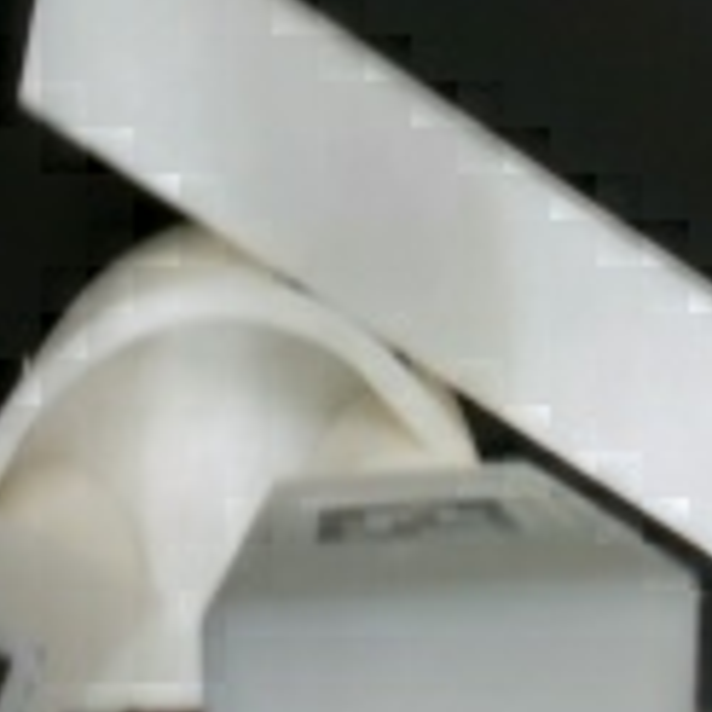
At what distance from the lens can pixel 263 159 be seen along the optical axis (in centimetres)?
13.0

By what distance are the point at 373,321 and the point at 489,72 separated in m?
0.041

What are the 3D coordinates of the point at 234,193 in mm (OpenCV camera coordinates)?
(-17, -13, 131)

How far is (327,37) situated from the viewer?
0.128 metres

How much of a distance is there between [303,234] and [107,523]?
0.168 ft

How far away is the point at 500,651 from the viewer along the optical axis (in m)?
0.069

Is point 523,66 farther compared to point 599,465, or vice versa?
point 523,66

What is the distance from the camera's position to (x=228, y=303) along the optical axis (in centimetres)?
13.9

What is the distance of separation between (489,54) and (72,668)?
0.089 m

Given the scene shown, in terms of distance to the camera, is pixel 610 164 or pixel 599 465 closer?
pixel 599 465

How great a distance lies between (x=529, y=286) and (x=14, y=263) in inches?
3.53

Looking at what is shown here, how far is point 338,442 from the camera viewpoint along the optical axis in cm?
15.9

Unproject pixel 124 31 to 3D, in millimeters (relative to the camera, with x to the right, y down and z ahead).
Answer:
(-32, -25, 127)

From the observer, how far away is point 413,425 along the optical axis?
5.75 inches

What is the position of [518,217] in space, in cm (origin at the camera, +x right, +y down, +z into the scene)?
(2.4, -1.1, 13.3)

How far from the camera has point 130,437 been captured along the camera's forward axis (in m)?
0.158

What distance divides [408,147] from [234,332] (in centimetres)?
4.0

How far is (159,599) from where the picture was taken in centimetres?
16.2

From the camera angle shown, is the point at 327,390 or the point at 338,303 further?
the point at 327,390

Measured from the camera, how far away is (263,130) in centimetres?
13.0

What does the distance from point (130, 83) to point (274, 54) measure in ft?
0.067
